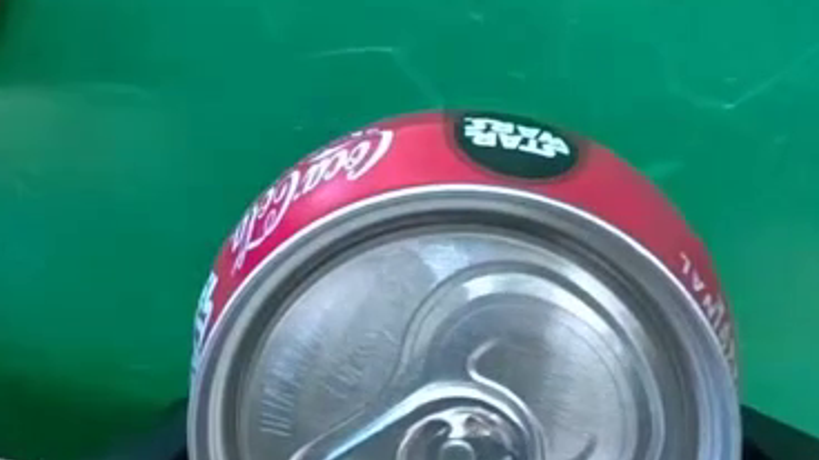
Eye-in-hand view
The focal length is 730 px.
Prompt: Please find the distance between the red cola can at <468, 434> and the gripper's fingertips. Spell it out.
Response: Four centimetres

